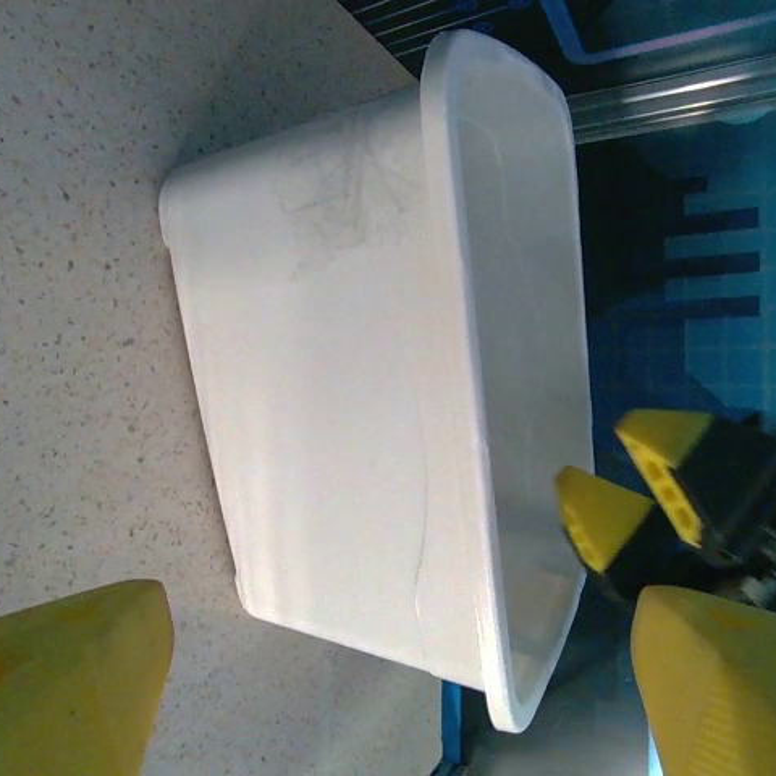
The forward distance from the fingertips along the gripper's pointing direction to the smooth white plastic bin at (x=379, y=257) is 19 cm.
Centering the tool tip on the smooth white plastic bin calls for a sideways translation of 1 cm left.
